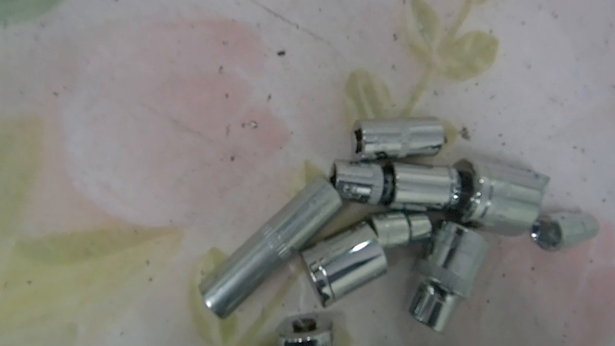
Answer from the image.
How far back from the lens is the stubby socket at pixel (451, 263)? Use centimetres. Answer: Roughly 10.3 centimetres.
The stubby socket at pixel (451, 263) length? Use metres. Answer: Roughly 0.030 metres.
